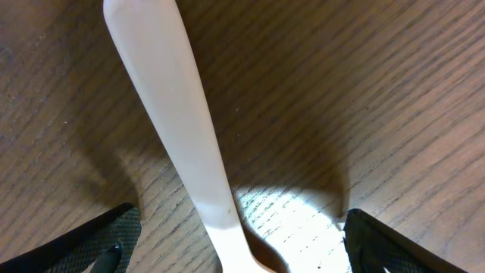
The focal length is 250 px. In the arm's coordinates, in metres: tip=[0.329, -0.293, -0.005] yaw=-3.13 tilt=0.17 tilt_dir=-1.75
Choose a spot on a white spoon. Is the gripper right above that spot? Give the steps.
White spoon: at (144, 21)
Spot straight below the gripper: (239, 224)
Gap right in the image ≈ -0.029 m
Gap up in the image ≈ 0.072 m
Image right, in the arm's axes = (cos(yaw), sin(yaw)) = (cos(-3.13), sin(-3.13)) = (-1.000, -0.012)
Image up, in the arm's axes = (-sin(yaw), cos(yaw)) = (0.012, -1.000)
Move = gap right · image right + gap up · image up = -0.029 · (-1.000, -0.012) + 0.072 · (0.012, -1.000) = (0.030, -0.072) m
Target = tip + move = (0.329, -0.293) + (0.030, -0.072) = (0.359, -0.365) m
Length of the move = √(0.030² + (-0.072)²) = 0.078 m
Lined up (within 0.02 m)? 0.078 ≥ 0.02, so no
